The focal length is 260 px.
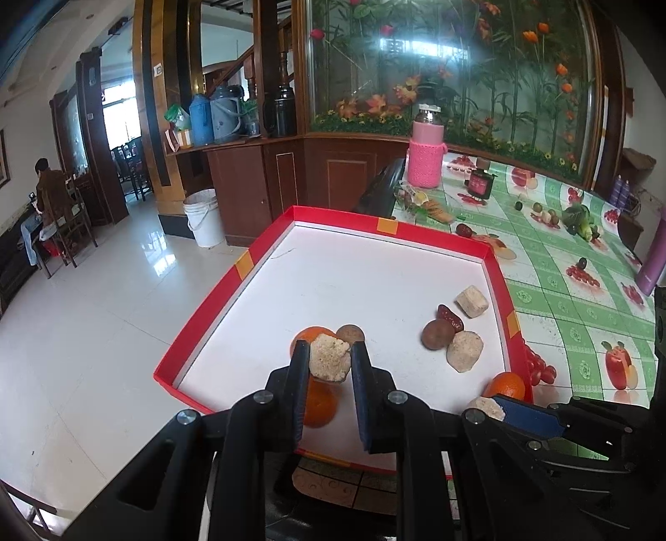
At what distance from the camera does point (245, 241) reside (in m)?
1.692

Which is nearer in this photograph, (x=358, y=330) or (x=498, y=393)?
(x=498, y=393)

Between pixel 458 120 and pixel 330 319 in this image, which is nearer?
pixel 330 319

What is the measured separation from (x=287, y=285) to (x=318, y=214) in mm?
117

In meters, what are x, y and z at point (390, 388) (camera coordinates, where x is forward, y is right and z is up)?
(0.085, 0.022, -0.038)

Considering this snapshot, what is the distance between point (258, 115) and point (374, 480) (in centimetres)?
159.9

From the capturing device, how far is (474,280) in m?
0.262

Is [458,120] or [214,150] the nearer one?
[458,120]

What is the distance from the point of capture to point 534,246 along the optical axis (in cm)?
33.4

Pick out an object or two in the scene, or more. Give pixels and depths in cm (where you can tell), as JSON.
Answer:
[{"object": "small dark jar", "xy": [481, 183], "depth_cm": 46.3}, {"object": "red-rimmed white tray", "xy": [267, 239], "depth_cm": 27.1}, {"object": "beige crumbly chunk", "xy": [329, 363], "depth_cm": 11.4}, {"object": "purple bottle", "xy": [654, 271]}, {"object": "pink-sleeved bottle", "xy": [426, 152], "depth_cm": 45.4}]

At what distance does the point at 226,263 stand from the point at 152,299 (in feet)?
1.804

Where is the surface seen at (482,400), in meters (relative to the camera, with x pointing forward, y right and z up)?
(0.127, 0.095, -0.074)

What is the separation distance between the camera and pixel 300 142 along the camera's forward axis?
130.4 cm

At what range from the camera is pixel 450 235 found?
0.284 metres

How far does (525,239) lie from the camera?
352 millimetres

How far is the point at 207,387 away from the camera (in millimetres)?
160

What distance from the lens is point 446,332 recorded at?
0.591 ft

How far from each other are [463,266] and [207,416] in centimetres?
29.8
